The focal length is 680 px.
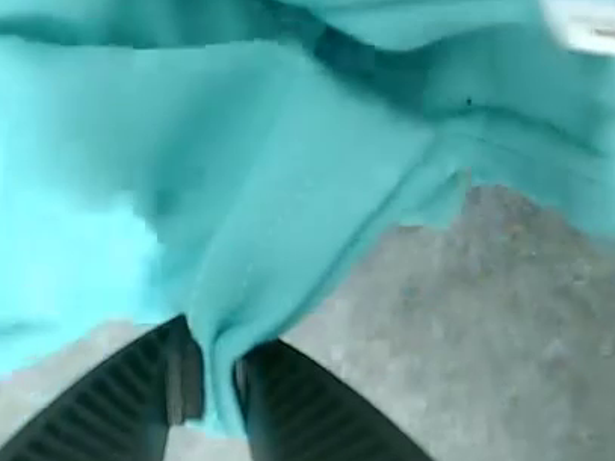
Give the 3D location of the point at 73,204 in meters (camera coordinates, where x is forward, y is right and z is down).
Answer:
(0.159, -0.056, -0.006)

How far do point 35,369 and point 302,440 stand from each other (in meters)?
0.118

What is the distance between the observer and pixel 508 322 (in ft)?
0.630

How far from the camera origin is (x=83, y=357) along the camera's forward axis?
18.3cm

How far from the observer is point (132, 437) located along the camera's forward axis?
9.7cm

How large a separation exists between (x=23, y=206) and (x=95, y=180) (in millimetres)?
19

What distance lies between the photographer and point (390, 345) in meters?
0.193

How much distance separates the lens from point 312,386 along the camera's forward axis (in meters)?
0.112

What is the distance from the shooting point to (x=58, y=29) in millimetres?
149

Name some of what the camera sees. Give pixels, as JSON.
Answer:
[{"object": "crumpled teal cotton shirt", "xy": [74, 123]}]

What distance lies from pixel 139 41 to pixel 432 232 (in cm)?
8.8

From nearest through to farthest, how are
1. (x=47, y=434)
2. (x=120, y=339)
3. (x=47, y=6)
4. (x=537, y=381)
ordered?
(x=47, y=434) < (x=47, y=6) < (x=120, y=339) < (x=537, y=381)

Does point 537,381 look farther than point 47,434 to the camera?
Yes

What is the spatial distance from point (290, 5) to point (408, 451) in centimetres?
9.6

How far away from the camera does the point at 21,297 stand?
0.165 metres

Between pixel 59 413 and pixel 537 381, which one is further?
pixel 537 381

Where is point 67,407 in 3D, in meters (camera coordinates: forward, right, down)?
(0.100, -0.036, 0.026)

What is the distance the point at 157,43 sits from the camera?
152 millimetres
